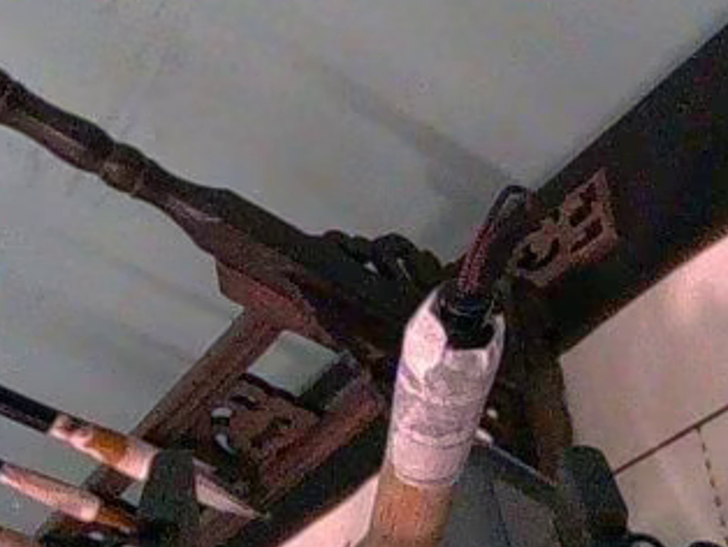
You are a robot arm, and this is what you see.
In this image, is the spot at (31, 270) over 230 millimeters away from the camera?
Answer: yes
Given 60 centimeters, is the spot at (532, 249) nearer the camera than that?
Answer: yes
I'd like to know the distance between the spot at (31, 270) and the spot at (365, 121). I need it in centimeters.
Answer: roughly 18.9 centimeters
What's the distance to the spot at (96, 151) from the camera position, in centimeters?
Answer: roughly 24.0 centimeters
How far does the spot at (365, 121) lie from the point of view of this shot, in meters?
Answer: roughly 0.372 meters
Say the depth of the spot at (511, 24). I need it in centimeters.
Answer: roughly 33.7 centimeters
